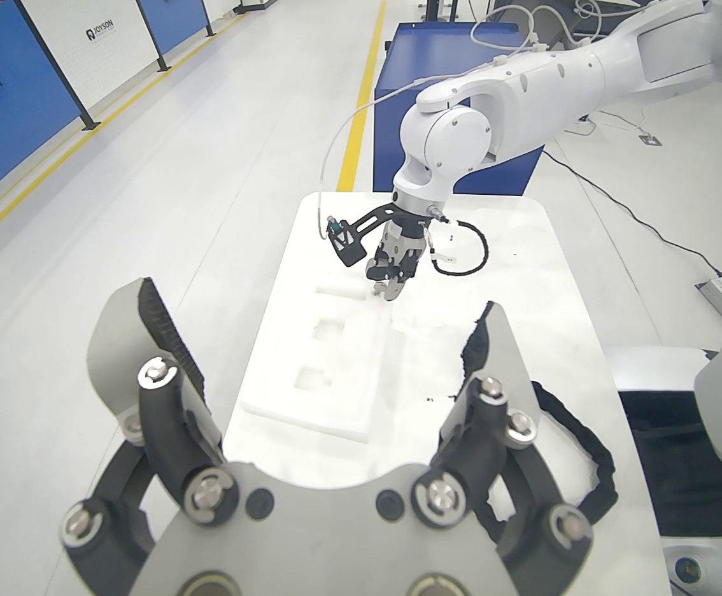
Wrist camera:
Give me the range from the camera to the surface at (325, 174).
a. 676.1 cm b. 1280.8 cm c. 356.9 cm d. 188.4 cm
d
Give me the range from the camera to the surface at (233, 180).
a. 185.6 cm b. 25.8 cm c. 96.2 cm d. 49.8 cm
a
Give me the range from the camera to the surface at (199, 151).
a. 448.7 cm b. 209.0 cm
b
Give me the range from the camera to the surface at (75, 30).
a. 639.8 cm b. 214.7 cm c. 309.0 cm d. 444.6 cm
b
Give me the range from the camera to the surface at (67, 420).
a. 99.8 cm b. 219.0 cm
a
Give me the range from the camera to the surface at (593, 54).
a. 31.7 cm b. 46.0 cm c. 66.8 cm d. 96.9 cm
a
